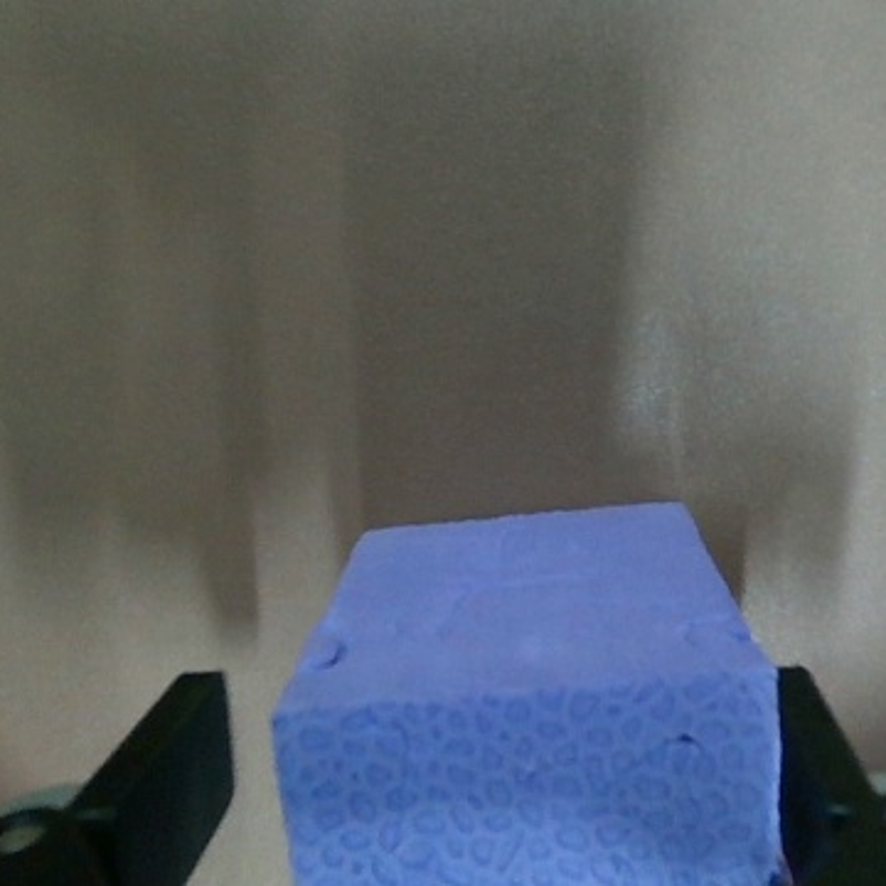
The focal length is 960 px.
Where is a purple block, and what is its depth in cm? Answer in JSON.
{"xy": [530, 707], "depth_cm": 11.0}
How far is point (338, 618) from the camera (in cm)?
13.2
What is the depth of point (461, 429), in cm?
16.7
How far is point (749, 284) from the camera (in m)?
0.167
